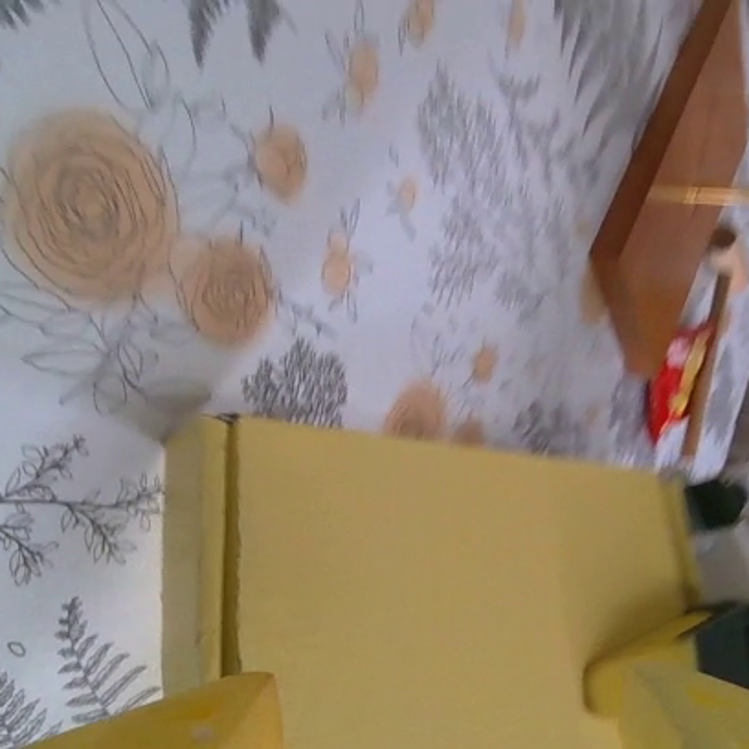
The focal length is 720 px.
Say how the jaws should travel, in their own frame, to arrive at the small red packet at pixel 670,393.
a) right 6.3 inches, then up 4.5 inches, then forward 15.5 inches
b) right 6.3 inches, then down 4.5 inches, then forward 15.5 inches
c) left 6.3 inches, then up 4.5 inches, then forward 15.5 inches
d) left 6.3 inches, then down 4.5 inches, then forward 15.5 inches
b) right 6.3 inches, then down 4.5 inches, then forward 15.5 inches
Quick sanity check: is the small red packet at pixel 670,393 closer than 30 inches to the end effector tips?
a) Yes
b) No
a) Yes
